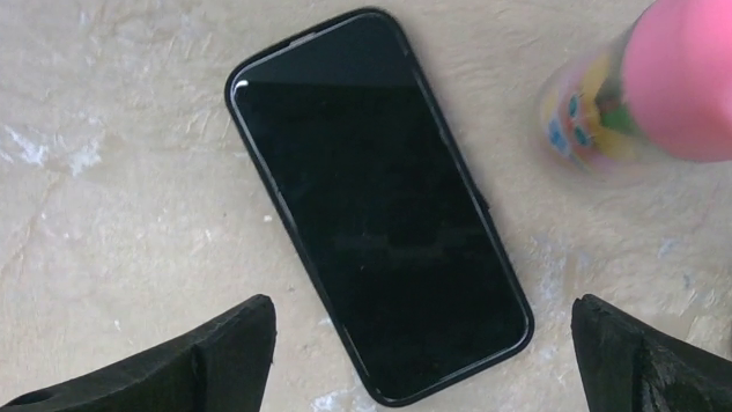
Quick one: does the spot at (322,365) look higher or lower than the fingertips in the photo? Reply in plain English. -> The spot at (322,365) is lower in the photo.
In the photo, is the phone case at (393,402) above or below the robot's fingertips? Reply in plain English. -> In the photo, the phone case at (393,402) is below the robot's fingertips.
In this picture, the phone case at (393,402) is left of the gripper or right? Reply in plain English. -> The side of the gripper that the phone case at (393,402) is on is the left.
